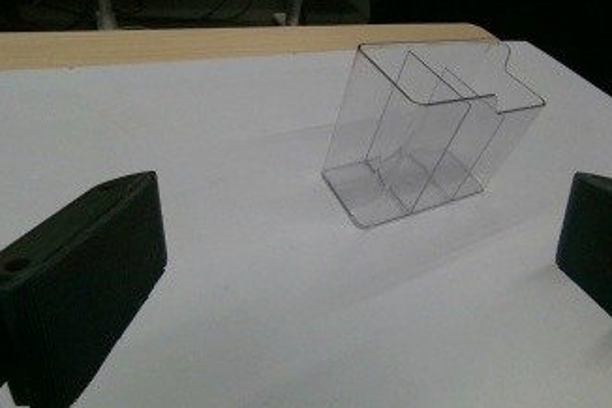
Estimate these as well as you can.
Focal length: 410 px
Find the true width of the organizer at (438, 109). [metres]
0.132 m.
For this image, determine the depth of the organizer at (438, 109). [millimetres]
213 mm.
